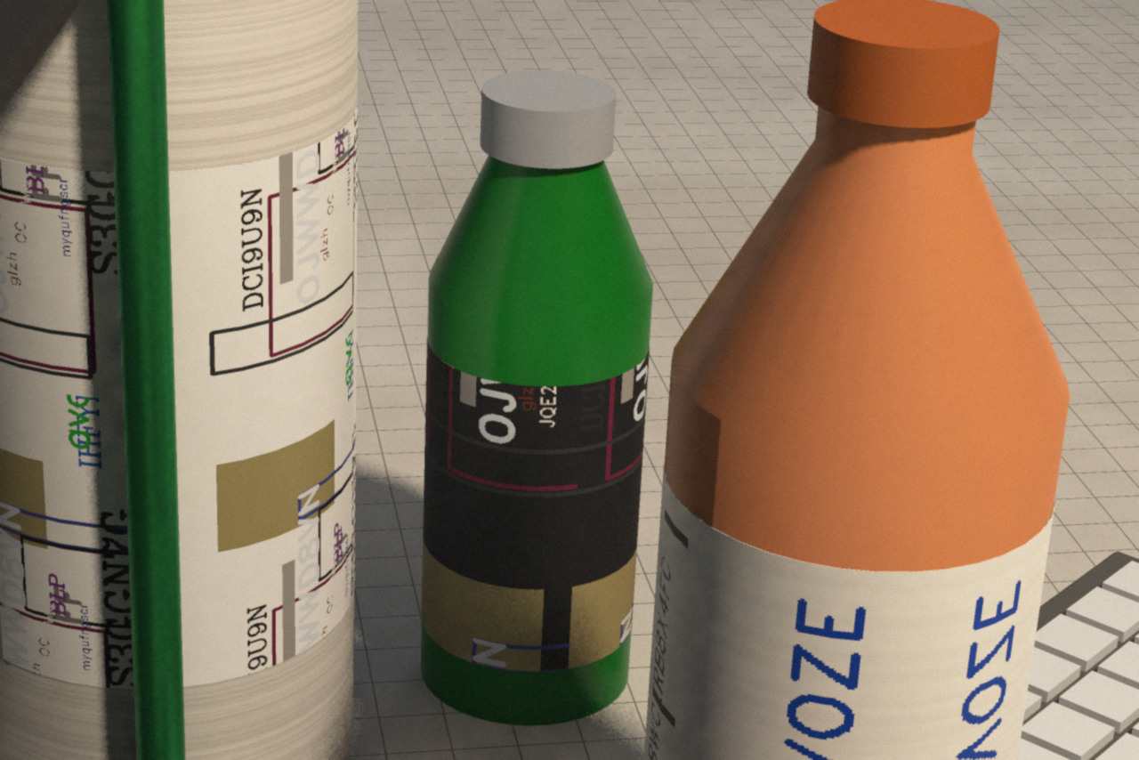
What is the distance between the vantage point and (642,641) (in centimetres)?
59.9

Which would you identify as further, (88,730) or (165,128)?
(88,730)

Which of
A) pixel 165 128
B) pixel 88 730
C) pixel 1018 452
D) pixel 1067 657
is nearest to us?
pixel 1018 452

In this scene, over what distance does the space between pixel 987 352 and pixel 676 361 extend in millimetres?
54

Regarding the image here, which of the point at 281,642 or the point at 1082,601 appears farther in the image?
the point at 1082,601

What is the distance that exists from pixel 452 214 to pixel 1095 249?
0.783 ft

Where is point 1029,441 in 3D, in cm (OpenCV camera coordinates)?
(7.5, 1.0, 38.5)

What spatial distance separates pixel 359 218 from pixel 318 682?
14.50 inches

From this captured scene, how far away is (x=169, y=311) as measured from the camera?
1.476 feet

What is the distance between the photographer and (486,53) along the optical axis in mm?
1061

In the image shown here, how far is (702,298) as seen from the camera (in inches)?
31.85

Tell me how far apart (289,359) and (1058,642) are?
212 millimetres

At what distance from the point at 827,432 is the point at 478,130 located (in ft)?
1.972

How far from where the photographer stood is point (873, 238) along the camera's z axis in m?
0.378

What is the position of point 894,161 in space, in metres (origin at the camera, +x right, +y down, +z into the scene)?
(0.052, -0.035, 0.377)

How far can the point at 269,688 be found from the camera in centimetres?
50.7

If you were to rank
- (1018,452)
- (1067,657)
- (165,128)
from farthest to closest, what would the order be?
1. (1067,657)
2. (165,128)
3. (1018,452)

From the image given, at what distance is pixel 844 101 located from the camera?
1.231ft

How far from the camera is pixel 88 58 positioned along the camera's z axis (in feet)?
1.435

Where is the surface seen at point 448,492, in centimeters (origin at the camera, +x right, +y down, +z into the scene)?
(-2.8, 2.6, 54.4)

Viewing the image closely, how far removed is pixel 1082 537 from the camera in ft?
2.168

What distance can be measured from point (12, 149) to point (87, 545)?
0.277 ft

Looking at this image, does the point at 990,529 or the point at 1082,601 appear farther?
the point at 1082,601
